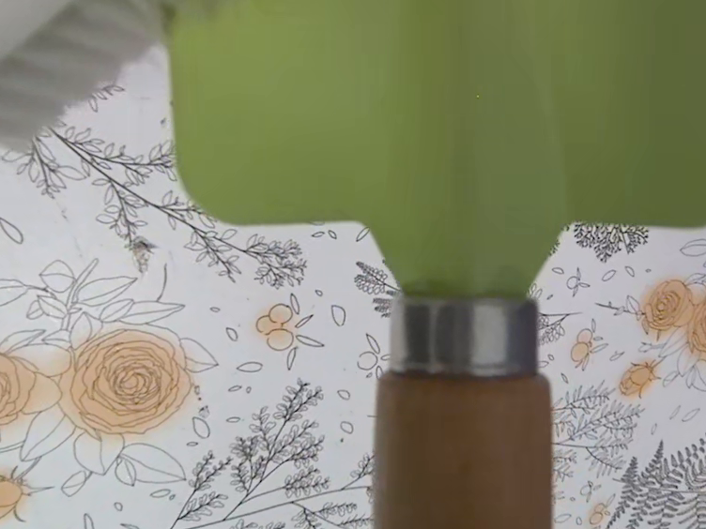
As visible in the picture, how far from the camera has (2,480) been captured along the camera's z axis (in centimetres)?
23.5

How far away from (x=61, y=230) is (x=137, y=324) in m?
0.037

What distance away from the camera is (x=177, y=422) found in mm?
245

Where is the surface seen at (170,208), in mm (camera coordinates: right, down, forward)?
(-57, -17, 217)

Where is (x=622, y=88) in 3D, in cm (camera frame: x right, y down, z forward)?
(3.4, -2.1, 7.5)

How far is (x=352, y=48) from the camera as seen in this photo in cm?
7.5

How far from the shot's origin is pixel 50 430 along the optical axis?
0.763 feet

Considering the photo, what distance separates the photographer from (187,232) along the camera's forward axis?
0.221m

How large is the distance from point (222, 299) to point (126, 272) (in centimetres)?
3.2

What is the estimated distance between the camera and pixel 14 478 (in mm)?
235

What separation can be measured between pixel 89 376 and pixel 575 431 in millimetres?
221

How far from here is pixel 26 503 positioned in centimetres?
24.0

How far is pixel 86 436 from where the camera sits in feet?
0.778

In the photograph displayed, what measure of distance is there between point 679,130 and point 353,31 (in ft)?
0.141

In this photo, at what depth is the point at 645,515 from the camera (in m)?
0.352

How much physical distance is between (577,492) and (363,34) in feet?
1.029

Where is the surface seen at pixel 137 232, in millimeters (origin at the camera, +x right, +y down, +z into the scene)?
(-67, -10, 217)
